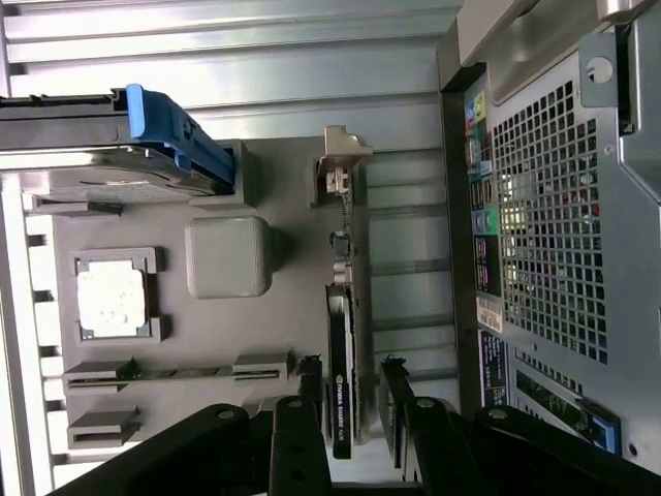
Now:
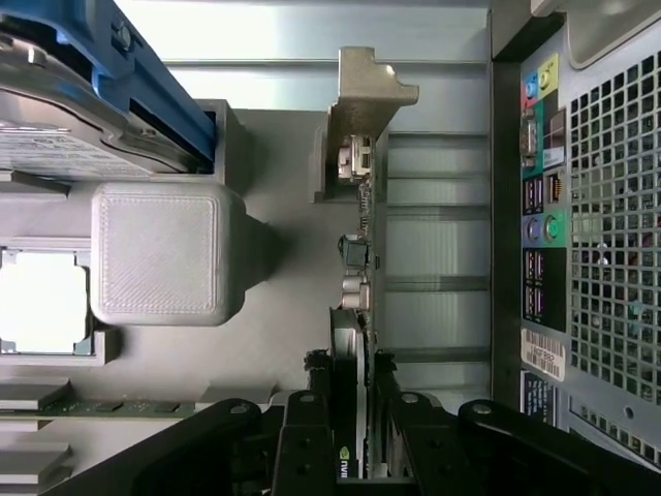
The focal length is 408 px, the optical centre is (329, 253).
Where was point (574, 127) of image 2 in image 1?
[496, 147]
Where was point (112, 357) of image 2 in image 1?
[165, 336]
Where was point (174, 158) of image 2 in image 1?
[207, 187]
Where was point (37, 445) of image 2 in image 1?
[113, 407]
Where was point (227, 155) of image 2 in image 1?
[244, 180]
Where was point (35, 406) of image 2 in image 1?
[114, 375]
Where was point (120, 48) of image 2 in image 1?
[187, 135]
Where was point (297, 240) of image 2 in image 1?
[299, 236]
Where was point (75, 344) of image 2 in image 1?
[138, 328]
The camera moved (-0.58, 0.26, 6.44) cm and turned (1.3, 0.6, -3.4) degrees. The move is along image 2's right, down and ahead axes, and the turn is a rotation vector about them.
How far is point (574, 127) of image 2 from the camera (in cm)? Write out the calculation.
In image 1: (496, 147)
Lens distortion: small
With the camera's turn undone = (496, 147) rotated by (-1.3, -0.6, 3.4) degrees = (496, 167)
Disparity in x = 496 - 574 = -78 px
Pixels from centre = 496 - 329 = 167 px
Depth = (focal length * move right - pixels from centre * move ahead) / disparity = (408 * (-0.58) - 167 * 6.44) / (-78) = (-236.64 - 1075.48) / (-78) = -1312.12 / (-78) = 16.8 cm
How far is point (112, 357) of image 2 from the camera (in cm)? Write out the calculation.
In image 1: (165, 336)
Lens distortion: small
With the camera's turn undone = (165, 336) rotated by (-1.3, -0.6, 3.4) degrees = (154, 336)
Disparity in x = 154 - 112 = 42 px
Pixels from centre = 154 - 329 = -175 px
Depth = (focal length * move right - pixels from centre * move ahead) / disparity = (408 * (-0.58) - (-175) * 6.44) / 42 = (-236.64 - (-1127)) / 42 = 890.36 / 42 = 21.2 cm
